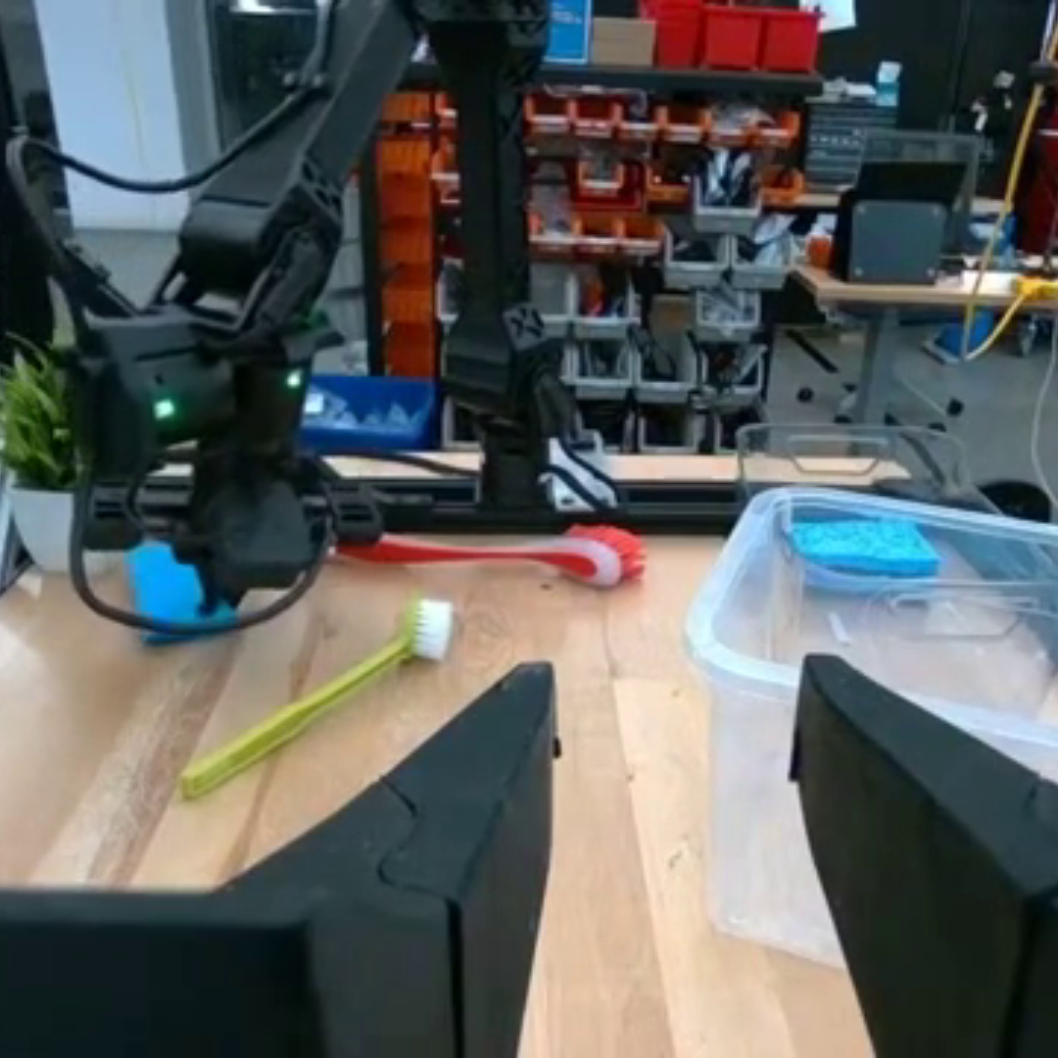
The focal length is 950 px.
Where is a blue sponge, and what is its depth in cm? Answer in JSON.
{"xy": [853, 545], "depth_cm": 48.8}
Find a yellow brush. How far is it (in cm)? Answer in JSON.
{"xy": [424, 636], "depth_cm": 59.0}
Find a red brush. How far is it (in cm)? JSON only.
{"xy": [601, 556], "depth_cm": 68.5}
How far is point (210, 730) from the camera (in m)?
0.530
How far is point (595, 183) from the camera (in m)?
2.266
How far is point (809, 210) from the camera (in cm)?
253.5
